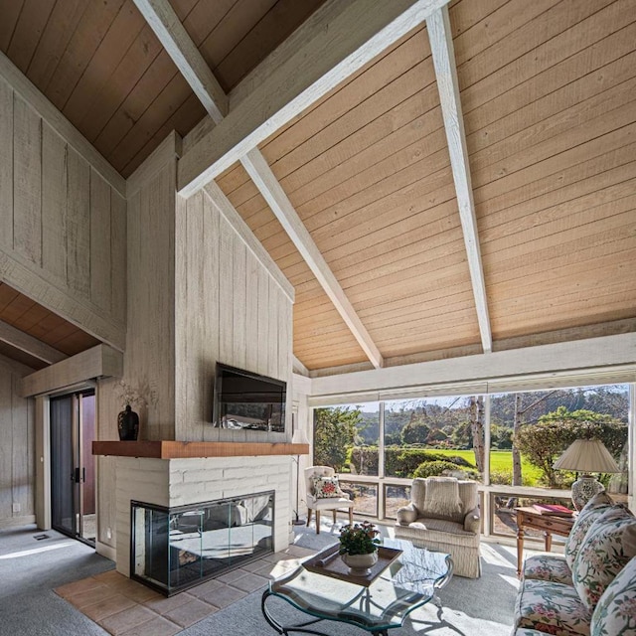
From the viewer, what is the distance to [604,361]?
14.3 feet

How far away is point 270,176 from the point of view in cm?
384

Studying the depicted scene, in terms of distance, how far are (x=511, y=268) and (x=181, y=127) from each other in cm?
327

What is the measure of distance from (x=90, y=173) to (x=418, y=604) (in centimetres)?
441

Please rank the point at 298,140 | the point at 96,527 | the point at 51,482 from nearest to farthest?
the point at 298,140, the point at 96,527, the point at 51,482

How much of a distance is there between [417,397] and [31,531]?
17.8 feet

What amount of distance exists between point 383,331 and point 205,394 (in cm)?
252

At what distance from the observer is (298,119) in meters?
3.38

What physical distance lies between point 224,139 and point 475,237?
7.29ft

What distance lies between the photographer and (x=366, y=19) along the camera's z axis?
242 cm

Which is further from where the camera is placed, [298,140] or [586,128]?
[298,140]

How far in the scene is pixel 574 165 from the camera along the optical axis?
3176mm

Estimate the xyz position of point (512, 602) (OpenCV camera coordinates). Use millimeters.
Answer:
(1489, 2182, 3324)

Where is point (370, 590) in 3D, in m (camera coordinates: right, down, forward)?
(0.32, 1.65, 2.63)

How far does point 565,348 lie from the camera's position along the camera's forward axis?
4578 millimetres

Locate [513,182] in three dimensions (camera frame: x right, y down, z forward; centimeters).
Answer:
(152, -106, 338)

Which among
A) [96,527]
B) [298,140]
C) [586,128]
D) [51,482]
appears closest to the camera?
[586,128]

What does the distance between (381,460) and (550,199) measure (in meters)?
4.14

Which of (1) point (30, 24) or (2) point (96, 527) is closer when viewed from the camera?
(1) point (30, 24)

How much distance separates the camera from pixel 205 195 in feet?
13.2

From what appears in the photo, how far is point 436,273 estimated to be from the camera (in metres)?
4.38

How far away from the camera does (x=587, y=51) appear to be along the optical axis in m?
2.60

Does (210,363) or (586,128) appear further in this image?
(210,363)
